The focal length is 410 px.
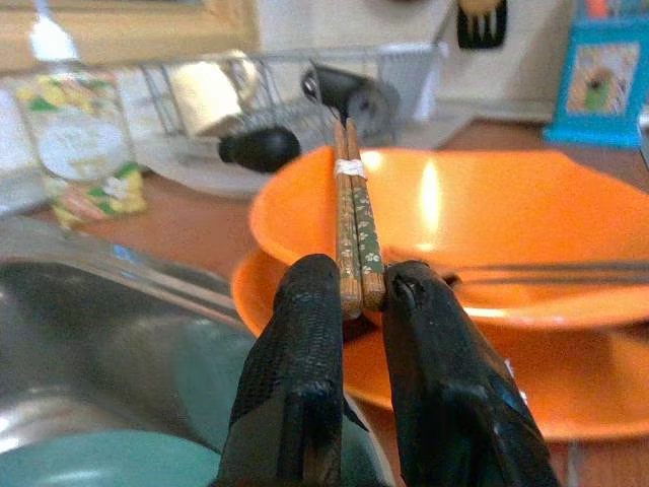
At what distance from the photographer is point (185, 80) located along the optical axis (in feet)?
1.46

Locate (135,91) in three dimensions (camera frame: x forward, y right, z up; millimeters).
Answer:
(492, -233, 187)

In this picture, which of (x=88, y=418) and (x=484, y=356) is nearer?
(x=484, y=356)

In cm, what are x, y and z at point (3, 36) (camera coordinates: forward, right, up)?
(38.8, -30.8, 20.1)

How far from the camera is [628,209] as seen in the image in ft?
0.67

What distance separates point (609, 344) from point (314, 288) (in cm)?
16.5

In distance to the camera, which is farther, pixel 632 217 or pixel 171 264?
pixel 171 264

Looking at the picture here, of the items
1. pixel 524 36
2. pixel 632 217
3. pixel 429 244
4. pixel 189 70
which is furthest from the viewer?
pixel 524 36

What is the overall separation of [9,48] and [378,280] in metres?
0.47

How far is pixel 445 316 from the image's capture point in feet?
0.24

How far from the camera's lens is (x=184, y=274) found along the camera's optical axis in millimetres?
271

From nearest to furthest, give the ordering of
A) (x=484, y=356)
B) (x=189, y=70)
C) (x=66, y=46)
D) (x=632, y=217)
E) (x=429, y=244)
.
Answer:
(x=484, y=356) → (x=632, y=217) → (x=429, y=244) → (x=66, y=46) → (x=189, y=70)

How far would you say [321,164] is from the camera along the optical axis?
256 mm

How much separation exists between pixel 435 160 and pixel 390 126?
28.8 cm

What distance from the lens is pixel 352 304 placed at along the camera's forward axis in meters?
0.10

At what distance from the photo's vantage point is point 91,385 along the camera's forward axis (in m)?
0.33

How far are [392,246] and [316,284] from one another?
0.638 ft

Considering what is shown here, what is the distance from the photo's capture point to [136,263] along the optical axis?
0.29 metres

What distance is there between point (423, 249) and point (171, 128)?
371mm

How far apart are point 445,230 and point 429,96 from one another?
37.4cm

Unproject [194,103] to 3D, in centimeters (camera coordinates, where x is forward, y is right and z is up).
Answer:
(45.5, -14.9, 15.9)

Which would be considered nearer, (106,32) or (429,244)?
(429,244)

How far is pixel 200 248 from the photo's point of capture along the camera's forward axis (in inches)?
12.25
